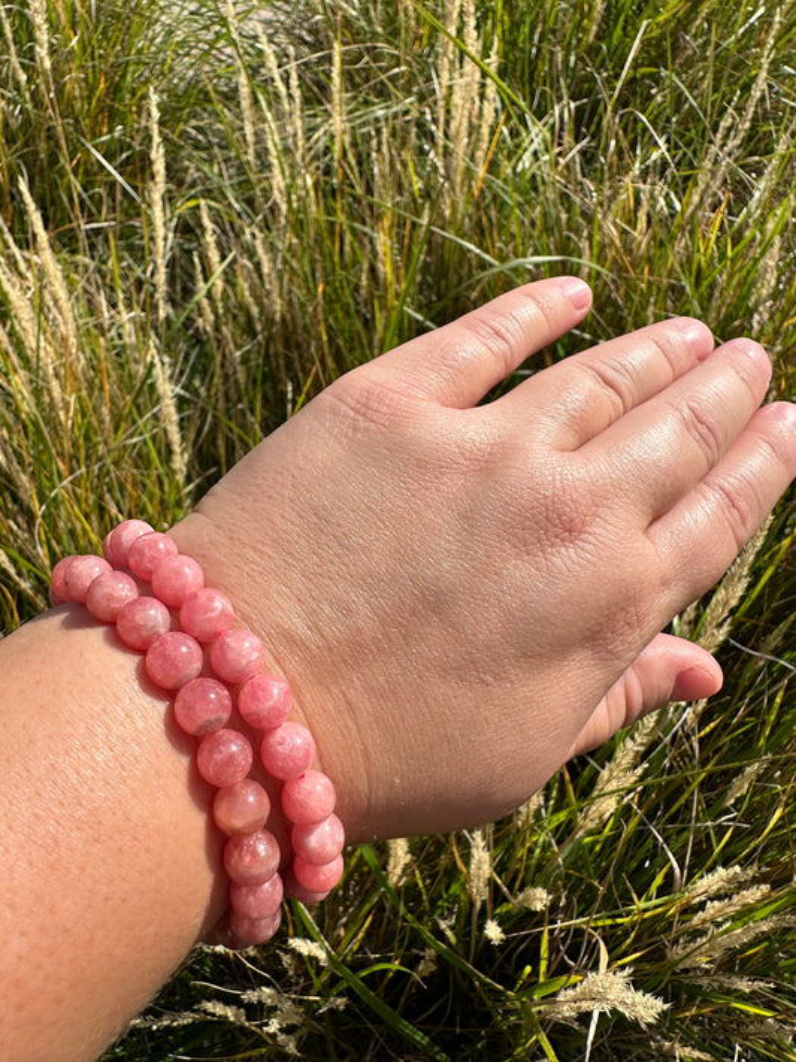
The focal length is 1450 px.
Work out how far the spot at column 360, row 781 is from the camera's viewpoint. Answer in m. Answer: 0.230 m
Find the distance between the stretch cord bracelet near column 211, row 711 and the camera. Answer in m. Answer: 0.212 m
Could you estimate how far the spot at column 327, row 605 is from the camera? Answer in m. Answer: 0.228 m
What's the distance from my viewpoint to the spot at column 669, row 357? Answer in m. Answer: 0.261 m
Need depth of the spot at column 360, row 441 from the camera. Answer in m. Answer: 0.240 m
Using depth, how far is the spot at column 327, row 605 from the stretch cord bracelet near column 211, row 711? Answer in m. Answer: 0.027 m
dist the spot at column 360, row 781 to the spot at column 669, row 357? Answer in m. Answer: 0.095 m
